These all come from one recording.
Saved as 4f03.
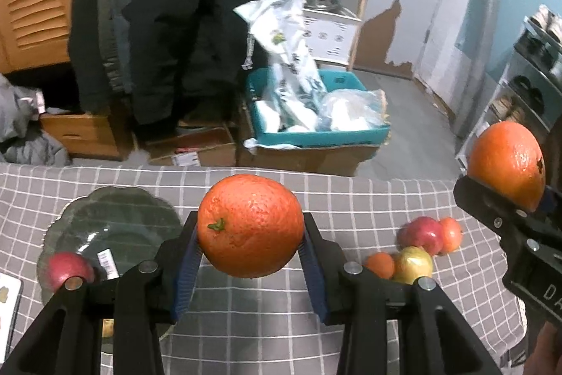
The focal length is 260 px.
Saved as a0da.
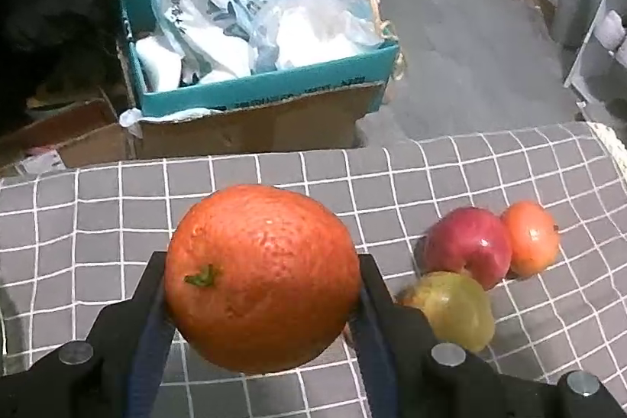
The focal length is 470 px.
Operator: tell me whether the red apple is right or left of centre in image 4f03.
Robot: right
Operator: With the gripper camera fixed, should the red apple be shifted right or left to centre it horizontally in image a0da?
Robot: left
